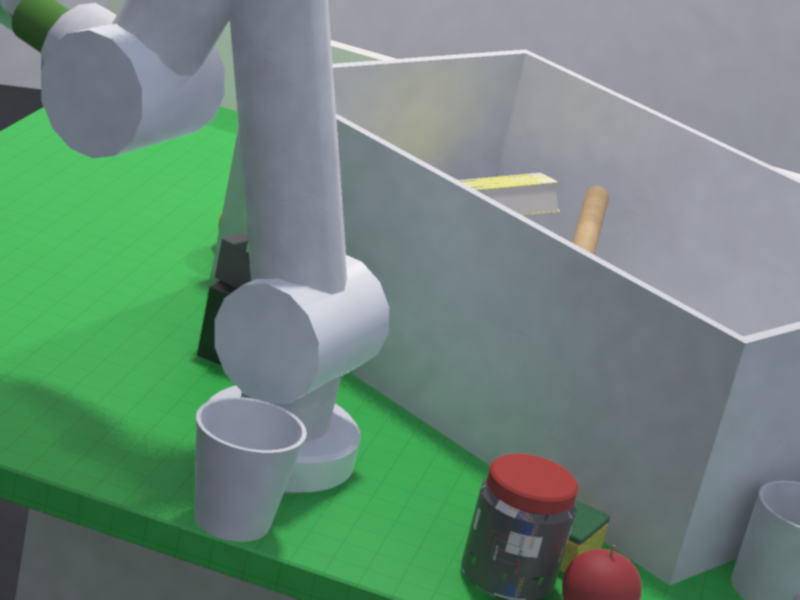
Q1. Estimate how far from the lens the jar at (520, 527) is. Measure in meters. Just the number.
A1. 1.43

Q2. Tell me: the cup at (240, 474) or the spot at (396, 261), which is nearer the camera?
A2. cup at (240, 474)

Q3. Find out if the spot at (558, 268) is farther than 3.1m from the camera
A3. No.

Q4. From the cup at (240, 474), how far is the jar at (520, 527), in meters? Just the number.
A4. 0.21

